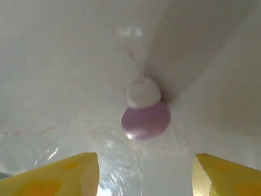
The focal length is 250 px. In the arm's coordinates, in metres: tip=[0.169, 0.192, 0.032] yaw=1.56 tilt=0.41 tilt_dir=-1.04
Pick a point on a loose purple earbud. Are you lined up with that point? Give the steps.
Loose purple earbud: at (145, 113)
Going straight down, the gripper lands at: (163, 123)
Offset right in the picture ≈ -0.005 m
Offset up in the picture ≈ 0.014 m
Picture right, in the arm's axes = (cos(yaw), sin(yaw)) = (cos(1.56), sin(1.56)) = (0.011, 1.000)
Picture up, in the arm's axes = (-sin(yaw), cos(yaw)) = (-1.000, 0.011)
Move = offset right × picture right + offset up × picture up = -0.005 × (0.011, 1.000) + 0.014 × (-1.000, 0.011) = (-0.014, -0.005) m
Goal = tip + move = (0.169, 0.192) + (-0.014, -0.005) = (0.155, 0.187) m
Length of the move = √((-0.014)² + (-0.005)²) = 0.015 m
Lined up (within 0.02 m)? 0.015 < 0.02, so yes
